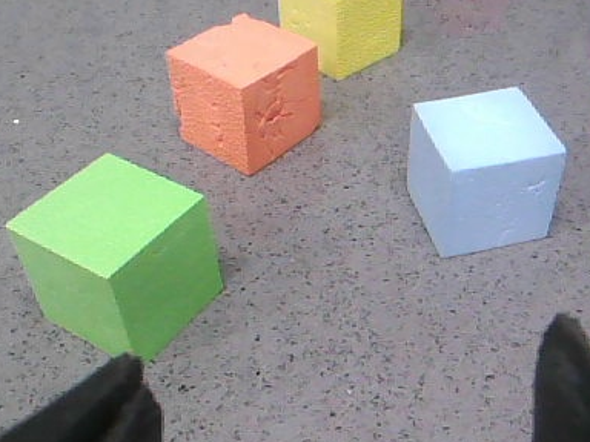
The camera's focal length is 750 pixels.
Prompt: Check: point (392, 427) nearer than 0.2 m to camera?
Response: no

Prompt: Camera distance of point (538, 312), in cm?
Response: 35.4 cm

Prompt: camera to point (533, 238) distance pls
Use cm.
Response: 38.9 cm

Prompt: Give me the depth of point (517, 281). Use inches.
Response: 14.6 in

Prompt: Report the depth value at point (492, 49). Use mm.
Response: 530 mm

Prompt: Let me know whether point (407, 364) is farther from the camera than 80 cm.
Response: no

